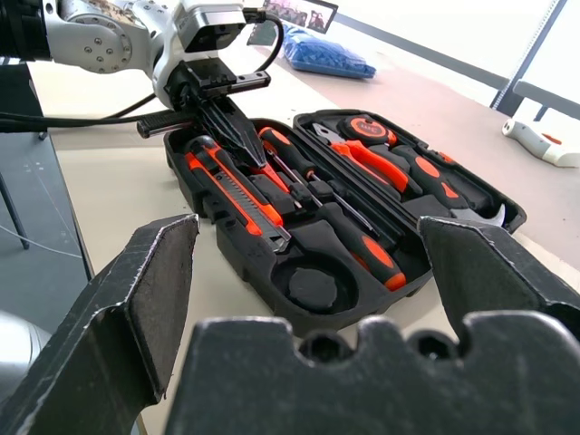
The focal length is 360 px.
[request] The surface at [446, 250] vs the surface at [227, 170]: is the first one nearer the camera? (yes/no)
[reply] yes
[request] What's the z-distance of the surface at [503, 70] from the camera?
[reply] By my estimate, the surface at [503, 70] is 81.9 cm from the camera.
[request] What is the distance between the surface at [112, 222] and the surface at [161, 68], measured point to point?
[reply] The Euclidean distance from the surface at [112, 222] to the surface at [161, 68] measures 13.6 cm.
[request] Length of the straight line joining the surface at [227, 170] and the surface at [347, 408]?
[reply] The vector from the surface at [227, 170] to the surface at [347, 408] has a length of 27.5 cm.
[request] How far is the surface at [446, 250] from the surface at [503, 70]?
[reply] From the surface at [446, 250] to the surface at [503, 70] it is 92.8 cm.
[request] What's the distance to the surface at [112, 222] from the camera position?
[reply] The range from the camera to the surface at [112, 222] is 26.9 cm.
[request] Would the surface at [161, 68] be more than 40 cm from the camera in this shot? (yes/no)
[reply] no
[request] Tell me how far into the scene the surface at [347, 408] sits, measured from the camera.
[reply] From where the picture was taken, the surface at [347, 408] is about 4.0 cm away.
